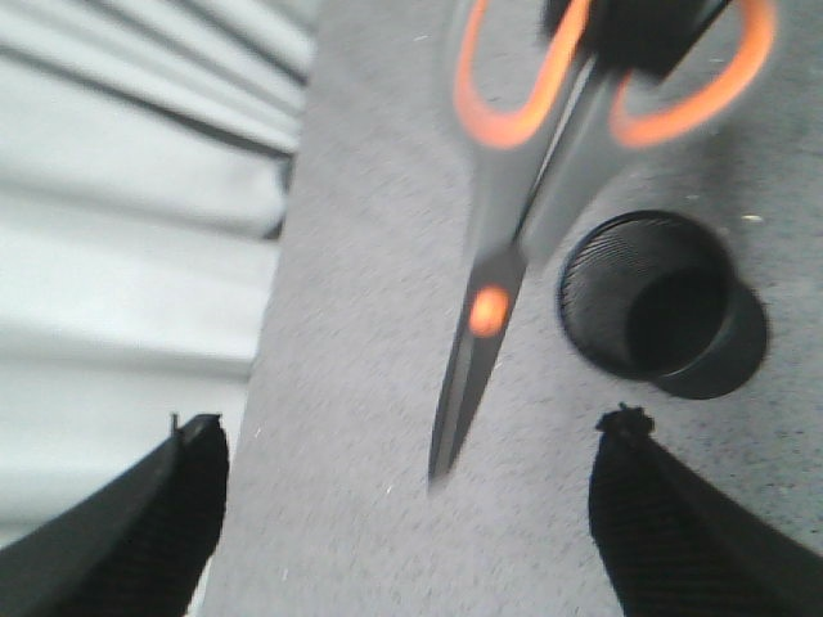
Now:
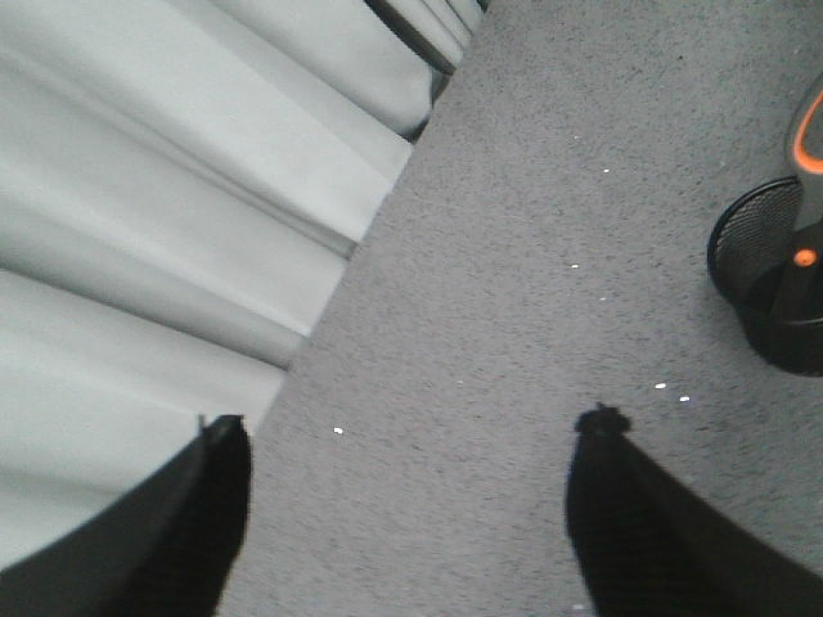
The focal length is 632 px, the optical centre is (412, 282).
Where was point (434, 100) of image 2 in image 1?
[286, 190]
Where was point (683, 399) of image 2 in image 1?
hidden
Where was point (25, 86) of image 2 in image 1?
out of view
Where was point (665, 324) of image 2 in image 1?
[560, 378]
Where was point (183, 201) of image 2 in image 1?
[36, 406]
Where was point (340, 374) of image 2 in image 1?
[271, 512]
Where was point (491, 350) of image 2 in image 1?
[408, 447]
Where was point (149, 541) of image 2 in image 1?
on the gripper
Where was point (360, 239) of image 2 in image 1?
[254, 358]
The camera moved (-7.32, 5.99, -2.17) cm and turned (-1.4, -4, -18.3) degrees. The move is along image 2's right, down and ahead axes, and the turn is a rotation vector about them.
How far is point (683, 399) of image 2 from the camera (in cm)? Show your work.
Match in image 1: hidden, so can't triangulate
Depth by eye ≈ 42.7 cm
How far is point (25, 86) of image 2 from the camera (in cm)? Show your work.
Match in image 1: out of view, so can't triangulate
Depth by eye ≈ 43.1 cm
